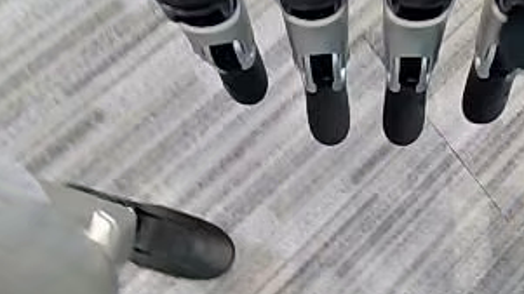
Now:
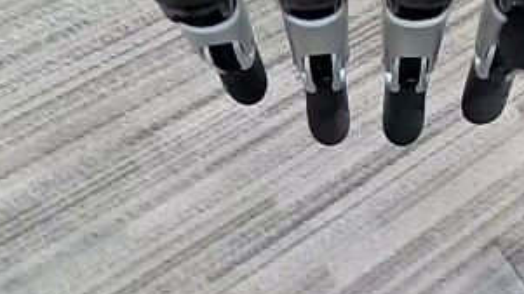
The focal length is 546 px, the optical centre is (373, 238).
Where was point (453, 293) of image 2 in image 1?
hidden
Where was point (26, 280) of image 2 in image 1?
out of view
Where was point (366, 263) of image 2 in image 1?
hidden
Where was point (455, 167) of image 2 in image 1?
out of view
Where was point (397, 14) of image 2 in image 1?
on the gripper
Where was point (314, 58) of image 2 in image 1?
on the gripper
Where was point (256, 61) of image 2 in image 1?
on the gripper
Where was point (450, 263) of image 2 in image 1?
hidden
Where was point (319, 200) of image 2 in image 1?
hidden
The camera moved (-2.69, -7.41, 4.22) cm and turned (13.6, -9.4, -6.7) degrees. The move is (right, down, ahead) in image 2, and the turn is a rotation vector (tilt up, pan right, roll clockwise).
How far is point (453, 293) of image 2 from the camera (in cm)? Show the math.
Match in image 1: hidden, so can't triangulate
Depth by eye ≈ 59.5 cm
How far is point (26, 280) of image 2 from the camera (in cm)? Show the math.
Match in image 1: out of view, so can't triangulate
Depth by eye ≈ 50.7 cm
